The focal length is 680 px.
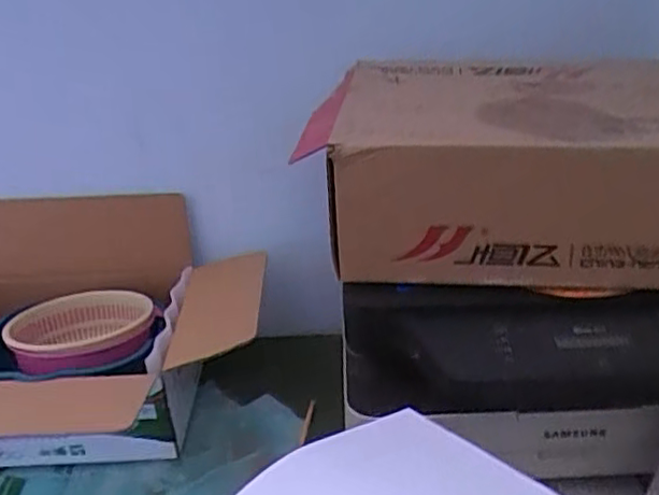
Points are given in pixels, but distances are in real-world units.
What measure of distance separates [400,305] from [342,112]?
0.175 m

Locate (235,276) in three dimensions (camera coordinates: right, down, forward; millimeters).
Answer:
(-109, 33, 811)

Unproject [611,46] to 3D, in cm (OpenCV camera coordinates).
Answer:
(36.3, -25.9, 85.8)

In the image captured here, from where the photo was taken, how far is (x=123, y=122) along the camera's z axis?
678 millimetres

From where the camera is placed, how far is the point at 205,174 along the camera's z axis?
789 mm

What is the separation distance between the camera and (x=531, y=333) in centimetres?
55.0

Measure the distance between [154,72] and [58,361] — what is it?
1.137ft

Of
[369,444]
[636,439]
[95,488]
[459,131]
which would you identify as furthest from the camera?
[95,488]

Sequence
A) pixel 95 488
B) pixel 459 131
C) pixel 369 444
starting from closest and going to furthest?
pixel 369 444
pixel 459 131
pixel 95 488

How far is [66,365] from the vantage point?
2.357 feet

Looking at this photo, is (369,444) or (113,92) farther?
(113,92)

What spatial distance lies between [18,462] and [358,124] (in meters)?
0.518

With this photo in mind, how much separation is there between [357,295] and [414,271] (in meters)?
0.051

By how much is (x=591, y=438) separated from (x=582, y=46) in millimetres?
502

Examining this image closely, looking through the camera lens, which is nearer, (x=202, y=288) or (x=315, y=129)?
(x=315, y=129)

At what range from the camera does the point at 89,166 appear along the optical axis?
2.696 feet

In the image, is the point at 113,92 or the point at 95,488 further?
the point at 95,488

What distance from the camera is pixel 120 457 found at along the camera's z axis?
74.4 centimetres

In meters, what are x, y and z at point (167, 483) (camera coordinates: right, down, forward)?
(-0.170, 0.248, 0.730)

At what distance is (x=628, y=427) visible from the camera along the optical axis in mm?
582

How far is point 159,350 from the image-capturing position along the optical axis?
725 mm

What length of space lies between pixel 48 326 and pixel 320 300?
36.9 cm

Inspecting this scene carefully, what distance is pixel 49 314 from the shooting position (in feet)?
2.731
